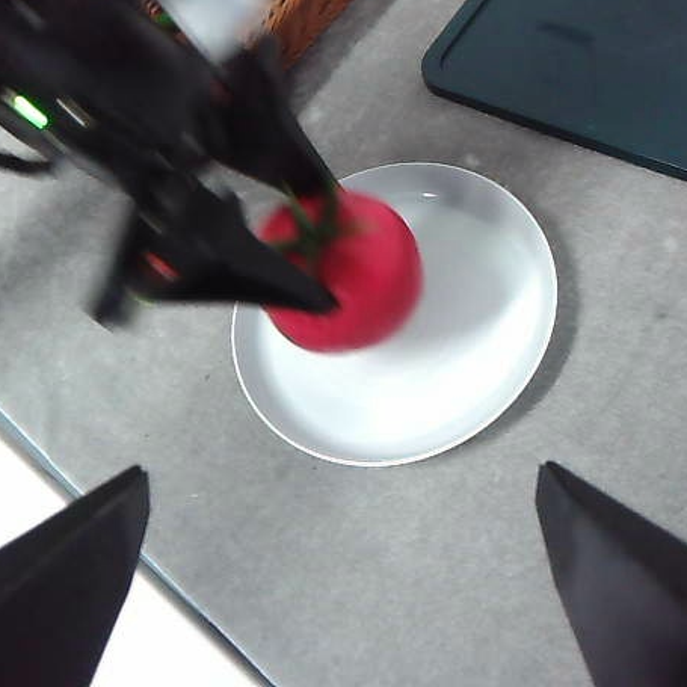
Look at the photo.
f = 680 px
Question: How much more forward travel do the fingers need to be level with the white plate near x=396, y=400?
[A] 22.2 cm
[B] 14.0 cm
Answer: [A] 22.2 cm

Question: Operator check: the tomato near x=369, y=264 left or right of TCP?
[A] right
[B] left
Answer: [A] right

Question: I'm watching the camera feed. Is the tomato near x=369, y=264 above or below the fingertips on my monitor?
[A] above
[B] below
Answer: [A] above

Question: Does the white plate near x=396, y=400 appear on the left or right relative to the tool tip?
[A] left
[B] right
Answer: [B] right

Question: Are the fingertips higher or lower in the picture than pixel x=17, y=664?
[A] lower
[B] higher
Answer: [B] higher

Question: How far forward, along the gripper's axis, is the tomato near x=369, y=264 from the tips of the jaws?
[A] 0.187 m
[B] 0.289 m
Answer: [A] 0.187 m

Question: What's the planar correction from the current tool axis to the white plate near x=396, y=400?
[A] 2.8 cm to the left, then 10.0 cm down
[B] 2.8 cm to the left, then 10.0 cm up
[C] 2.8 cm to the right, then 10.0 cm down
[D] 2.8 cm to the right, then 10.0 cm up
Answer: [C] 2.8 cm to the right, then 10.0 cm down

